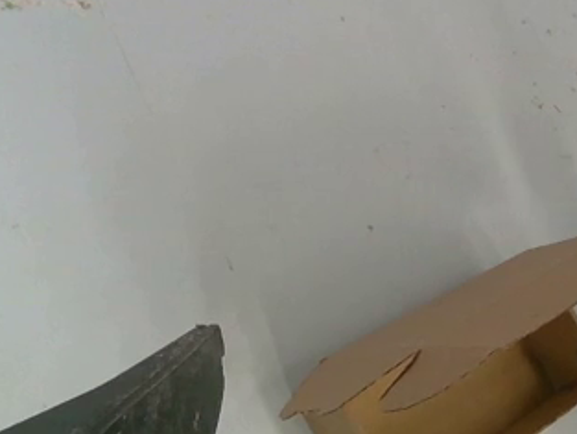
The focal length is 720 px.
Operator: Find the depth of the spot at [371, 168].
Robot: It's roughly 50.2 centimeters from the lens.
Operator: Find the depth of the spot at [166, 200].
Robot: It's roughly 44.2 centimeters from the lens.
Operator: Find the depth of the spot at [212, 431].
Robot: It's roughly 14.6 centimeters from the lens.
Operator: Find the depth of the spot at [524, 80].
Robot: It's roughly 60.7 centimeters from the lens.
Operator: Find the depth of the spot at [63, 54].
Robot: It's roughly 46.3 centimeters from the lens.
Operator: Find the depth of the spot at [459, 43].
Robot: It's roughly 59.7 centimeters from the lens.
